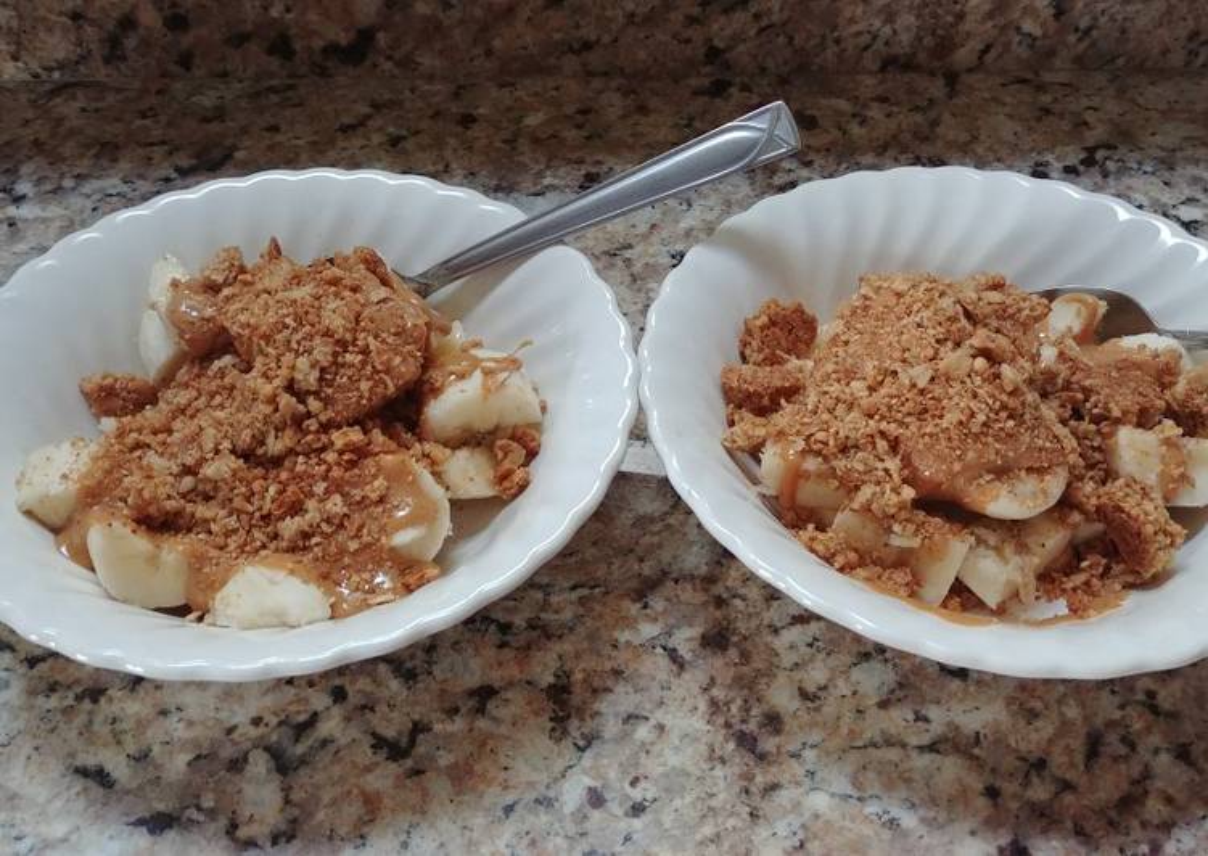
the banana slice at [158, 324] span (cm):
3.1
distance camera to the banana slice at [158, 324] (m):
0.435
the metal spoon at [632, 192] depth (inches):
17.7
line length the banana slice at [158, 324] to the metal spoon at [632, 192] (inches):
5.0
